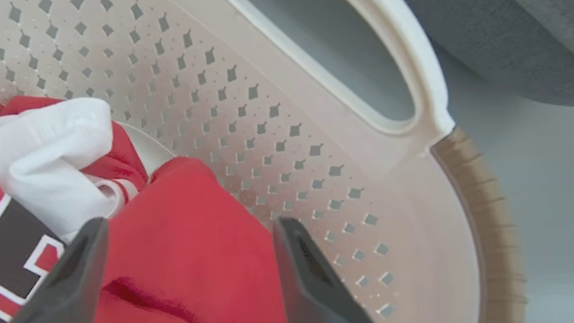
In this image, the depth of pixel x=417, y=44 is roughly 0.137 meters.
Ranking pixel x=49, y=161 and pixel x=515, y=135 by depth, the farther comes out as pixel x=515, y=135.
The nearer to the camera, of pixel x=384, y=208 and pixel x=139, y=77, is pixel x=384, y=208.
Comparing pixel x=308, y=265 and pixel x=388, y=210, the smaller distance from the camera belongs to pixel x=308, y=265.
